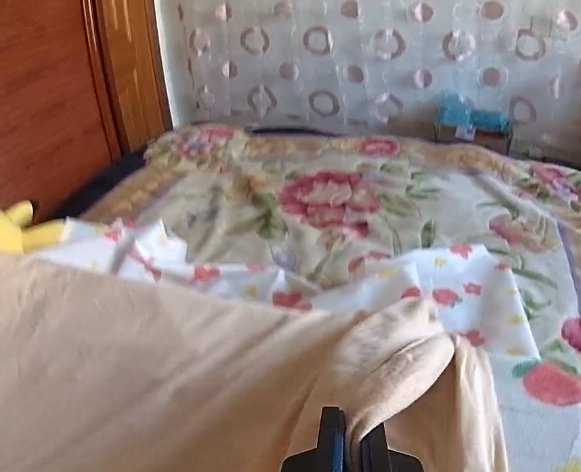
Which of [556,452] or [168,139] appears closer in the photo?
[556,452]

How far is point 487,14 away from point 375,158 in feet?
3.161

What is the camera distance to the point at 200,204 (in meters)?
1.077

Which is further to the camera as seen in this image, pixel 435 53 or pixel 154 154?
pixel 435 53

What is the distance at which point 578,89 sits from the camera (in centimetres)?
146.7

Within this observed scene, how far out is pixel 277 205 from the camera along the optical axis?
3.370ft

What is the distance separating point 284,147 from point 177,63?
1.194m

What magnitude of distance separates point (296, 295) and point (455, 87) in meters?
1.455

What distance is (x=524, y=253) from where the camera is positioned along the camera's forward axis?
0.816m

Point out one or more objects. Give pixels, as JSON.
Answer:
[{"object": "beige garment", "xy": [96, 384]}]

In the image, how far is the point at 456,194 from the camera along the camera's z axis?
3.397 feet

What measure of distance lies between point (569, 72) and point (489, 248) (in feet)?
4.072

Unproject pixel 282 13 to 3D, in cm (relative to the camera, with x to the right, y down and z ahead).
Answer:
(-7.1, -106.4, 181.4)

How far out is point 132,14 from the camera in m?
1.819

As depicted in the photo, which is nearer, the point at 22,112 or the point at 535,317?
the point at 535,317

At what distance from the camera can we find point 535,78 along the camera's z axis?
154.3cm

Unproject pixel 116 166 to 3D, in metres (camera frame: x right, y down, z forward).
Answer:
(-0.554, -0.240, 1.267)

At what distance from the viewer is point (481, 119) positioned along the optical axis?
1641mm
